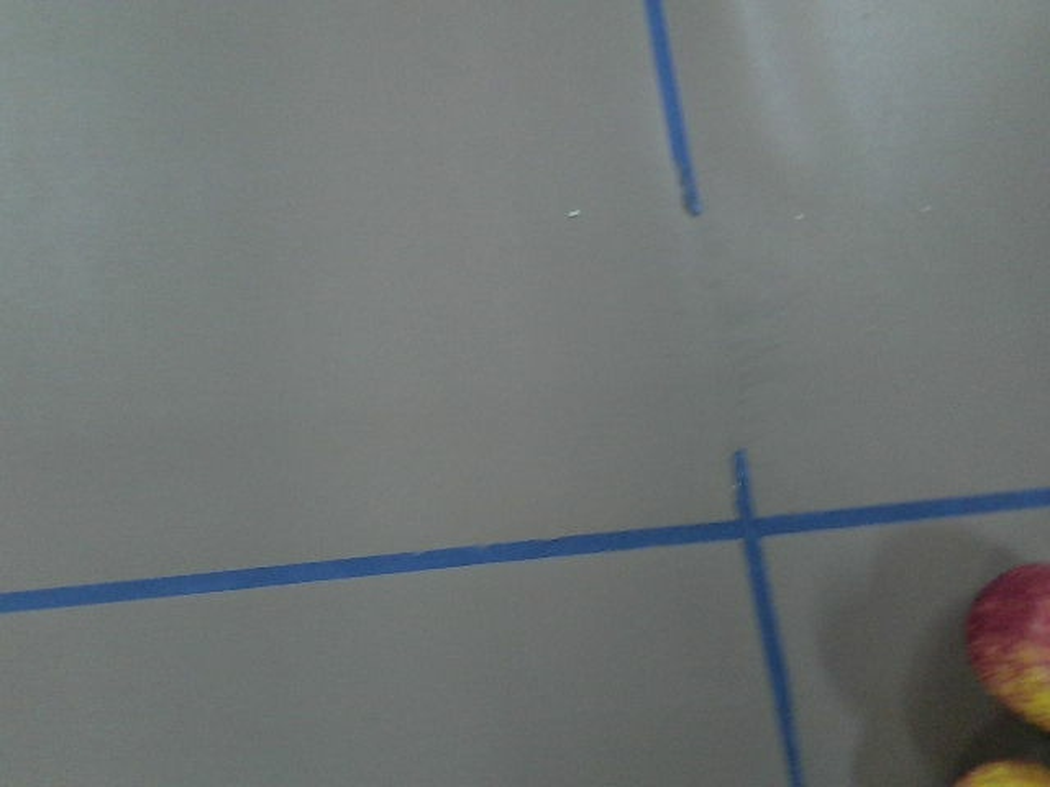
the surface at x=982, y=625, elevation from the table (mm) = 19
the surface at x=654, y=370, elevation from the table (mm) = 0
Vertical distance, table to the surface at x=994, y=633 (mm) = 26
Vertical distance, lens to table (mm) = 389
